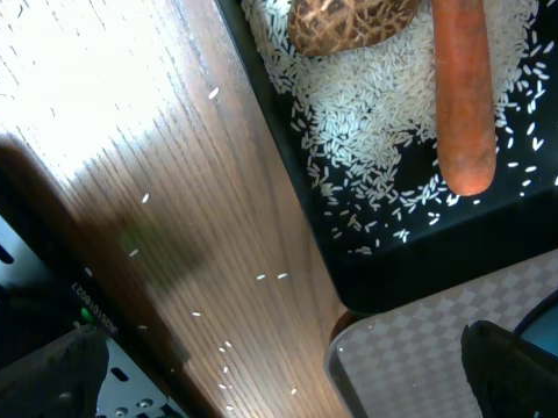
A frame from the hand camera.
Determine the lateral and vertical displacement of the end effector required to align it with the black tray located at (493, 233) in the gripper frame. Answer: You'd move 135 mm to the right and 48 mm down.
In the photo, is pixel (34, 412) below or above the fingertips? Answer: Pixel (34, 412) appears below the fingertips in the photo.
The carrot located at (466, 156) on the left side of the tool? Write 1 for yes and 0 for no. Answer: 0
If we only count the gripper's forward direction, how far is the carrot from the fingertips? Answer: It's 114 mm.
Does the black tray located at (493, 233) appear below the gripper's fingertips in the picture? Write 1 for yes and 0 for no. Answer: 0.
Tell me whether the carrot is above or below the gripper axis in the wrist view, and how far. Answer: Moving 12 mm up aligns it.
